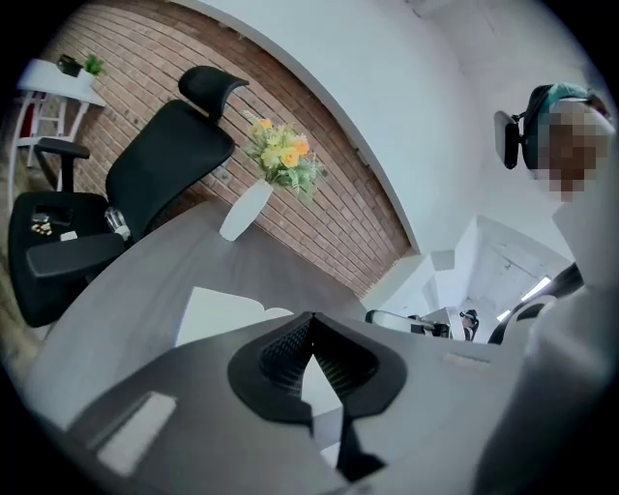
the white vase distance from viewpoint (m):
0.421
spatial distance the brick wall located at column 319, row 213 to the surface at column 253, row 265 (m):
0.513
